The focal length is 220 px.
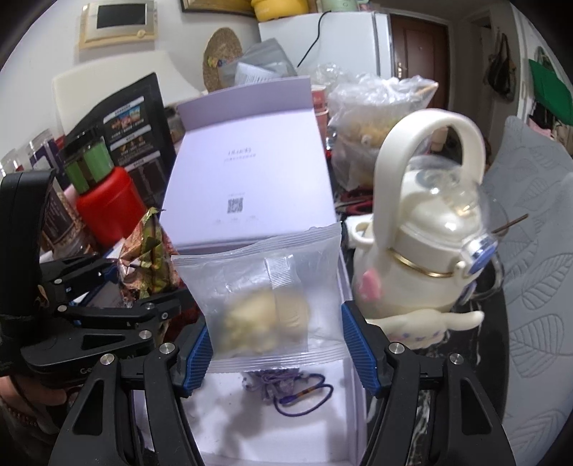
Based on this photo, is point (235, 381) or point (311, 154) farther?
point (311, 154)

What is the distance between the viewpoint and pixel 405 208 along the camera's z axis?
10.4cm

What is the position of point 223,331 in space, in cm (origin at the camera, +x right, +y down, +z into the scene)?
(-2.8, 4.2, 9.8)

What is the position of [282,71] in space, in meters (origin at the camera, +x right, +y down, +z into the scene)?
(0.001, -0.359, 0.356)

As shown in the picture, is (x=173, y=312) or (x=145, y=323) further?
(x=173, y=312)

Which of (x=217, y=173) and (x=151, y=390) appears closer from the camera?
(x=151, y=390)

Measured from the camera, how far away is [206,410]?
0.16 metres

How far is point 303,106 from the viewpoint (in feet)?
0.99

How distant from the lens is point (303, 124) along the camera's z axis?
28.8 centimetres

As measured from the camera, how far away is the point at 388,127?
0.898 ft

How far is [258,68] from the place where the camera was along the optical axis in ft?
1.15

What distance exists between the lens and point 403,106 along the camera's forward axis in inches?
9.27

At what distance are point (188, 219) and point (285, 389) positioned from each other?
0.711 ft

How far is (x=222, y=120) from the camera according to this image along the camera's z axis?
1.042 feet

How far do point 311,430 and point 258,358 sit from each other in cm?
11.7

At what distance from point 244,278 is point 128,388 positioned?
73 mm

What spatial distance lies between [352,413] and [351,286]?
11.4cm
